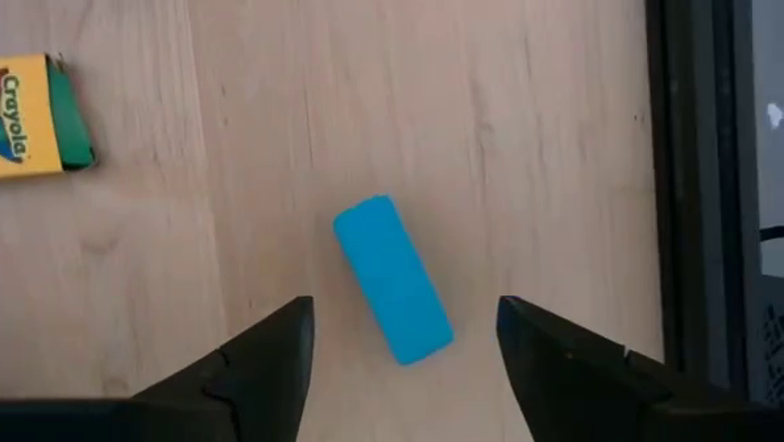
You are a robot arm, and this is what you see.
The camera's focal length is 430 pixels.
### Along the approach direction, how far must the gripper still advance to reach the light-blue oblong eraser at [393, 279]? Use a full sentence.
The fingertips would draw level with the light-blue oblong eraser at [393, 279] after a forward move of 3.5 cm.

